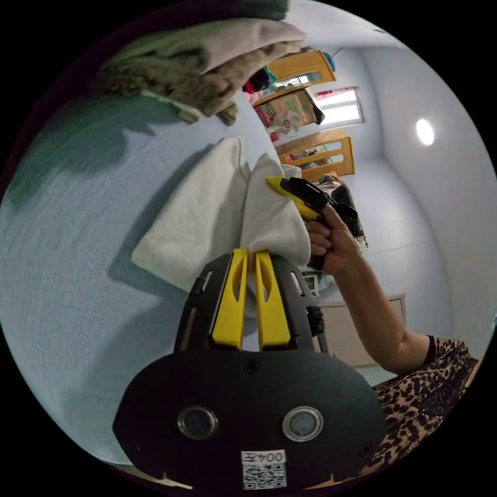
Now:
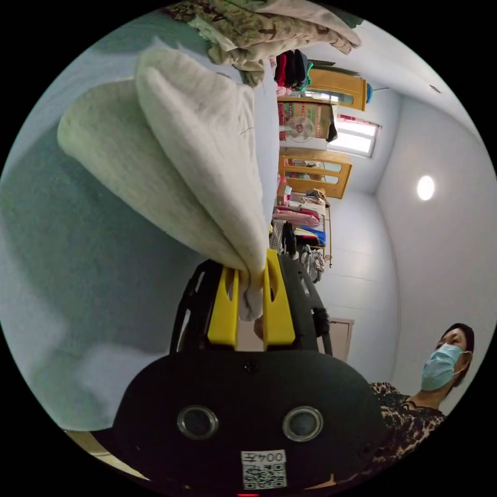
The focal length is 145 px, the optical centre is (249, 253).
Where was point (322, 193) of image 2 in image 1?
[334, 175]
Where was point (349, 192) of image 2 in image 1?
[359, 163]
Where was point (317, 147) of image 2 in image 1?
[311, 133]
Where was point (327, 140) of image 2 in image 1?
[317, 122]
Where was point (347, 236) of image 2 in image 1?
[373, 209]
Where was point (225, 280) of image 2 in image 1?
moved
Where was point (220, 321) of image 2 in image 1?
moved
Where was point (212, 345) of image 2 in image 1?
on the gripper
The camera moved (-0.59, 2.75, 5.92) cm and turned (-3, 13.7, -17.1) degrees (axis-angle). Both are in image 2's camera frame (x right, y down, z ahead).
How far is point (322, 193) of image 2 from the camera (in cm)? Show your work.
Same point in image 1: (334, 175)
Lens distortion: too large to triangulate
Depth by eye ≈ 256.1 cm
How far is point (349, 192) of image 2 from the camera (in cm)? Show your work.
Same point in image 1: (359, 163)
Lens distortion: too large to triangulate
Depth by eye ≈ 294.2 cm
